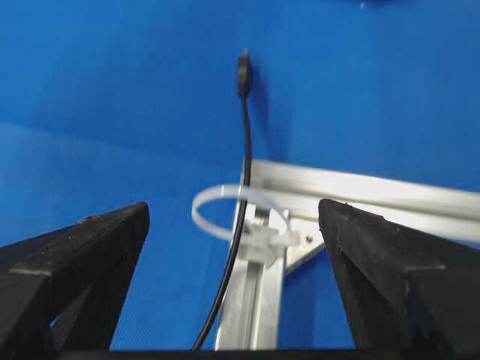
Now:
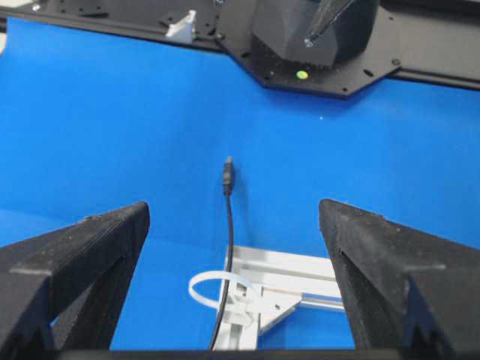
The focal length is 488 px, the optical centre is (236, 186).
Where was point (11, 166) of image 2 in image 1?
out of view
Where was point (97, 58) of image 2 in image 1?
out of view
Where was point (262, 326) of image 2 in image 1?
[288, 264]
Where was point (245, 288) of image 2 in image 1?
[267, 214]
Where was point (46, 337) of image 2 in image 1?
on the gripper
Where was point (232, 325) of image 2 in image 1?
[250, 262]
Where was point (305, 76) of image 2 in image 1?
out of view
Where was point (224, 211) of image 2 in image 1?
[239, 119]
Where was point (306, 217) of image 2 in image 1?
[343, 128]
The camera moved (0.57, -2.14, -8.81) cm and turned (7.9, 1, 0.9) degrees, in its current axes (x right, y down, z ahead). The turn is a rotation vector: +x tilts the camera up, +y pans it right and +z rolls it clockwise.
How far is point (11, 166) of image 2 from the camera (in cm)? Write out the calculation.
Same point in image 1: out of view, so can't triangulate
Depth by eye ≈ 43.2 cm
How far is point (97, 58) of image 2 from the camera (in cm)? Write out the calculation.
Same point in image 1: out of view, so can't triangulate
Depth by eye ≈ 52.2 cm
